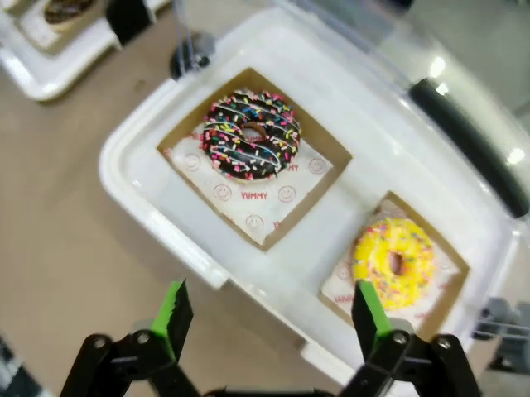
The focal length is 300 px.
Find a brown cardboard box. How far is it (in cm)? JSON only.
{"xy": [315, 136], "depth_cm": 29.5}
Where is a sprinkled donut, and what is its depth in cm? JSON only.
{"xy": [243, 160], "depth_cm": 26.0}
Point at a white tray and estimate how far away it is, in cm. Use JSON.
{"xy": [402, 155], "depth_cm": 32.4}
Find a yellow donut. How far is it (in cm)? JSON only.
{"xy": [392, 254], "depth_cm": 27.4}
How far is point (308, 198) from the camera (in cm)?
29.1
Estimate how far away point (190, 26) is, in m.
0.327
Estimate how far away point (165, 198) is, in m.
0.282
